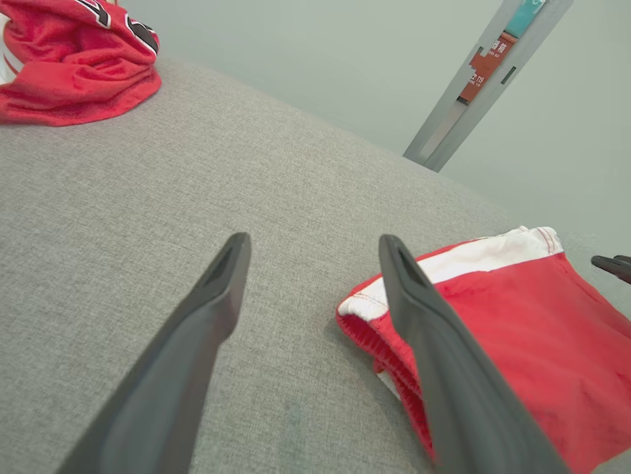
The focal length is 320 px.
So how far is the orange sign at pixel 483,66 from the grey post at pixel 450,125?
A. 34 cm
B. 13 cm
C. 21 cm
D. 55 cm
B.
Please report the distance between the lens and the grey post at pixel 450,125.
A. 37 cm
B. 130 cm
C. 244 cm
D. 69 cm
D.
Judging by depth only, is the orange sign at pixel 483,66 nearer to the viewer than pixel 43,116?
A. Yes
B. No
B.
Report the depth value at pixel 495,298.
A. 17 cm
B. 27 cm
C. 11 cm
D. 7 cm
B.
